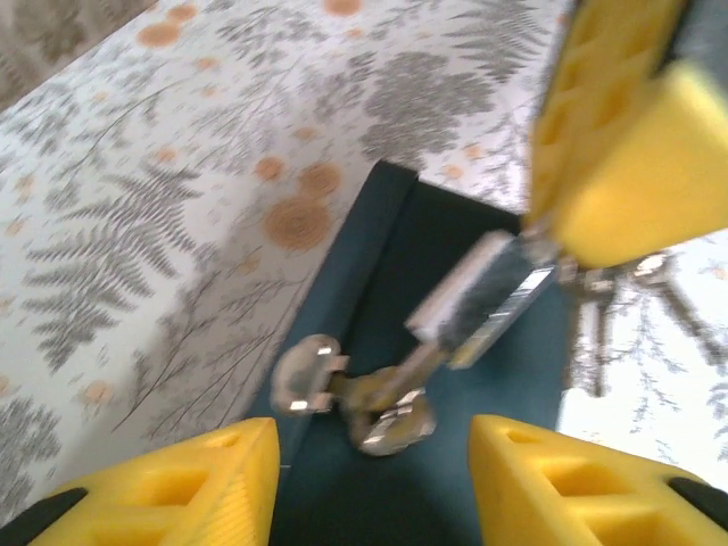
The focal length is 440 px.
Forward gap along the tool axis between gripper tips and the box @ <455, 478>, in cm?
0.7 cm
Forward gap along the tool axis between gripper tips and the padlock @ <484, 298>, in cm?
0.6 cm
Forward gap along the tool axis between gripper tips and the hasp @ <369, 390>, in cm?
1.4 cm
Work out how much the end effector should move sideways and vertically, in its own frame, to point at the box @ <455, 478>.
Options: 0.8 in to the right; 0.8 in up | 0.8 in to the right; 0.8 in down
0.8 in to the right; 0.8 in down
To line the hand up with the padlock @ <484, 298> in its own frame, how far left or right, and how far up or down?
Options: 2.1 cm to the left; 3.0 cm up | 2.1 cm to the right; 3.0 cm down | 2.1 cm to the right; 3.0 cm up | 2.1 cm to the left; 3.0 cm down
2.1 cm to the right; 3.0 cm up
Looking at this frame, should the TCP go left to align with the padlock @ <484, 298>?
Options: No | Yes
No
